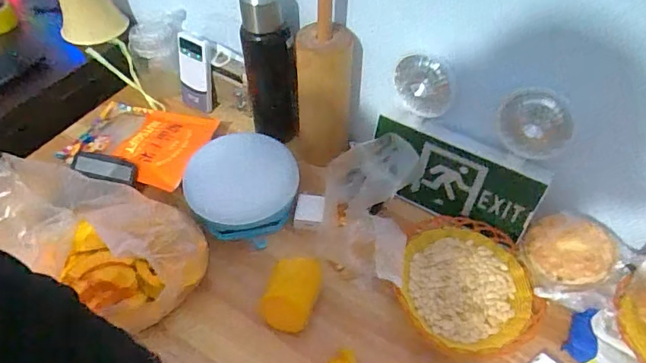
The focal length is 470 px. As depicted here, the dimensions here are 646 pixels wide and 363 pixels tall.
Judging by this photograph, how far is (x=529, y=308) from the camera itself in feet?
2.167

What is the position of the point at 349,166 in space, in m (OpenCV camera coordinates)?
(0.043, -0.023, 0.743)

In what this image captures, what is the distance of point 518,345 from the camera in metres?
0.632

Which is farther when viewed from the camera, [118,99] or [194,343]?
[118,99]

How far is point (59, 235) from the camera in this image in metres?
0.598

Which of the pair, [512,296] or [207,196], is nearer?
[512,296]

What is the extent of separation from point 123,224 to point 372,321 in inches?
13.95

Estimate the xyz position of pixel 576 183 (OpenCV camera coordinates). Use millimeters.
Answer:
(351, 3, 652)

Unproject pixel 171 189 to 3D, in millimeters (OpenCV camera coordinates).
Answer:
(-256, 13, 794)

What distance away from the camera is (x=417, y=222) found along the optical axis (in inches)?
29.28

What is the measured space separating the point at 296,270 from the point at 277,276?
3.0cm

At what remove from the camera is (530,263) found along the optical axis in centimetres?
62.1

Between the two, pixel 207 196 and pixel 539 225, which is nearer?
pixel 539 225

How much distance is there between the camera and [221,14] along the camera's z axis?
897mm

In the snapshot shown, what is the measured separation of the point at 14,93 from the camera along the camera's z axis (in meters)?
0.863

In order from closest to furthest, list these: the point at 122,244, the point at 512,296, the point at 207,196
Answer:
the point at 122,244 → the point at 512,296 → the point at 207,196

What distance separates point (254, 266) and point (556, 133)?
460mm

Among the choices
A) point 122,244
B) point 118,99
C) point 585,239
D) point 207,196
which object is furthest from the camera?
point 118,99

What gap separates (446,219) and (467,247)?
0.055m

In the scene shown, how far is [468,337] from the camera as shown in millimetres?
633

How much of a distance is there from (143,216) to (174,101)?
1.382ft

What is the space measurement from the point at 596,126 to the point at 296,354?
0.488 meters

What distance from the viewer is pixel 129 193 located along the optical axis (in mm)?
680
